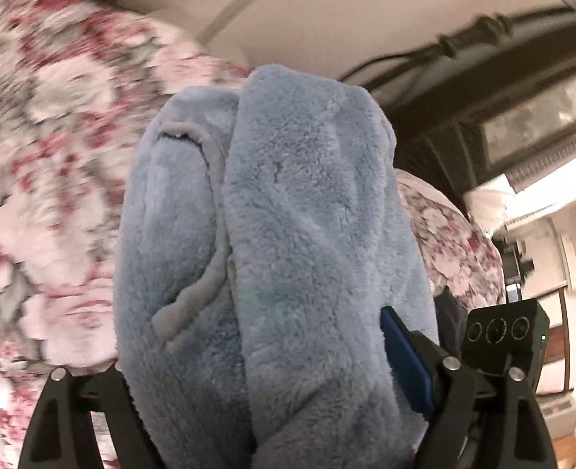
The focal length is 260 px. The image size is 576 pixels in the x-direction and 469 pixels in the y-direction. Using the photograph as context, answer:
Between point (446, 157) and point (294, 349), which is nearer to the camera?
point (294, 349)

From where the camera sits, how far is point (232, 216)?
81 millimetres

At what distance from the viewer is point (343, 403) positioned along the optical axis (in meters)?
0.059

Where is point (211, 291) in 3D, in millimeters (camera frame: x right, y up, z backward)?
(-25, -18, -78)

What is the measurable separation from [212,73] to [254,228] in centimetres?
33.1

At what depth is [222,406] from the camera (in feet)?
0.215

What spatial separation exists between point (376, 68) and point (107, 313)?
95.4cm

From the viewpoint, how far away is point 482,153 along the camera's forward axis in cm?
76.3

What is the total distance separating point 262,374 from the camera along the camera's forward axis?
0.215ft

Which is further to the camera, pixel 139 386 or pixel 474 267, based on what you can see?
pixel 474 267

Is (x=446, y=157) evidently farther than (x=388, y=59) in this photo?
Yes

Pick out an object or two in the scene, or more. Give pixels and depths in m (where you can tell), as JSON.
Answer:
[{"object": "dark cabinet", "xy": [519, 96]}, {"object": "fluffy light blue fleece garment", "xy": [284, 263], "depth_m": 0.075}]

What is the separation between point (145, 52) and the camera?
215 mm

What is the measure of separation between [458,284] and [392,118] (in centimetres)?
58.1

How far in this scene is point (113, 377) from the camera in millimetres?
58

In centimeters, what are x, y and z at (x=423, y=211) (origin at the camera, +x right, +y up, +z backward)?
(40.6, 7.4, -68.6)

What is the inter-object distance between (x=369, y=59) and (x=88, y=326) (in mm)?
943

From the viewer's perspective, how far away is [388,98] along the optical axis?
77.7 cm
